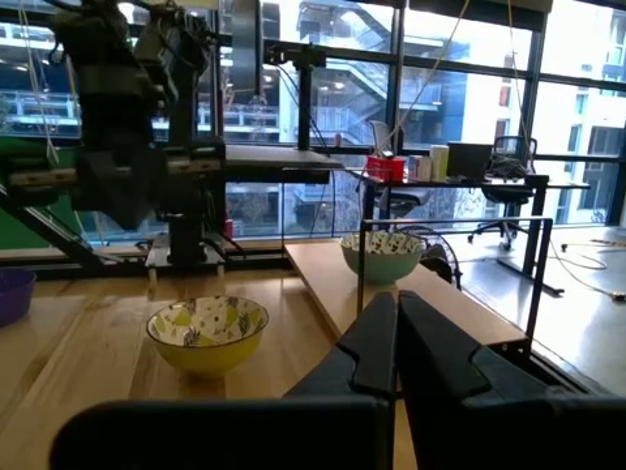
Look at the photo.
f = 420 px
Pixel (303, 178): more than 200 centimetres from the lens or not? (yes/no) No.
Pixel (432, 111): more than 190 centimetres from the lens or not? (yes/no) Yes.
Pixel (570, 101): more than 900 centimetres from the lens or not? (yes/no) No.
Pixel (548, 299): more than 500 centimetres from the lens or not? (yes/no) No.
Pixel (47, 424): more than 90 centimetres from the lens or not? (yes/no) No.
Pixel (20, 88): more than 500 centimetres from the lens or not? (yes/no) No.
